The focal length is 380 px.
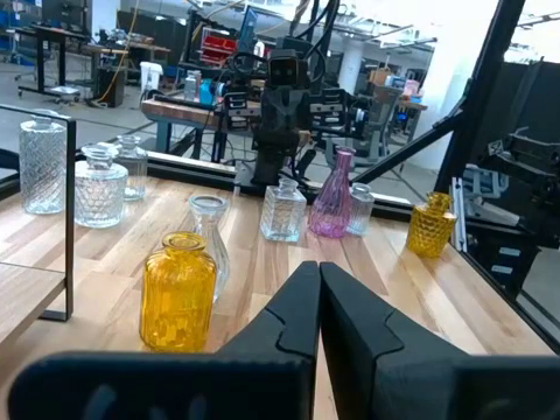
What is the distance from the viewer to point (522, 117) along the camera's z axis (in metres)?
2.438

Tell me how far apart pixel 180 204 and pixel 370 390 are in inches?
23.96

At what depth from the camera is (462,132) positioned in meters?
0.726

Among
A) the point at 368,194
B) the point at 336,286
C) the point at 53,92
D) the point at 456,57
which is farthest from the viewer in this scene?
the point at 53,92

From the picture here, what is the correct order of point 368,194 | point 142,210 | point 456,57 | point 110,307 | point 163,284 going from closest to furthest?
point 163,284
point 110,307
point 142,210
point 368,194
point 456,57

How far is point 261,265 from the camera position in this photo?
498 mm

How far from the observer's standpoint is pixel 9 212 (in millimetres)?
502

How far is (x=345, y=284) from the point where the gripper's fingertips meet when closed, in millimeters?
22

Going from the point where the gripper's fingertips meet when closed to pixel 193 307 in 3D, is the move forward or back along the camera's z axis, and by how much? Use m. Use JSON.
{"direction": "forward", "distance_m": 0.202}

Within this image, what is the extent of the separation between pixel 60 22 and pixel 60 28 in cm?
6.5

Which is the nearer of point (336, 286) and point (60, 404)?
point (60, 404)

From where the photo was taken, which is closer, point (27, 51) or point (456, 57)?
point (456, 57)

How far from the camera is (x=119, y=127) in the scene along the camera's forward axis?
4433mm

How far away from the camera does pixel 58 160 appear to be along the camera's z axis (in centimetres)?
50.9

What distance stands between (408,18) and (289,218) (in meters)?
4.203

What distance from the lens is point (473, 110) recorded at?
2.351ft

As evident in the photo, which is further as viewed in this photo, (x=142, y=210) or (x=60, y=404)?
(x=142, y=210)

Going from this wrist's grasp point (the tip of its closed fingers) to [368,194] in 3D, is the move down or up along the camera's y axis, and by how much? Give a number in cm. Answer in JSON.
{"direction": "up", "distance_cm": 4.7}

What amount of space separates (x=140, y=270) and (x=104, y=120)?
184.52 inches

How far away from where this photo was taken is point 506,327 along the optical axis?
0.465 meters

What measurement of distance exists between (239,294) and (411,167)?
14.200 ft

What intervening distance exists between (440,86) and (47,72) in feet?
15.733

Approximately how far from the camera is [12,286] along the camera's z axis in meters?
0.300

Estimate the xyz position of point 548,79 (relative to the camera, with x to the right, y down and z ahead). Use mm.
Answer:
(1680, -812, 2307)

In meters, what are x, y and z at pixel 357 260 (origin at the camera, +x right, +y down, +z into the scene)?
(0.117, 0.077, 0.567)

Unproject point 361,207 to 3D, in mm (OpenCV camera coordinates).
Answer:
(139, -5, 645)

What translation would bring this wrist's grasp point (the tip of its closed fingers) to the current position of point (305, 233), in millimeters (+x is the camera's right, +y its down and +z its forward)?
(29, 19, 512)
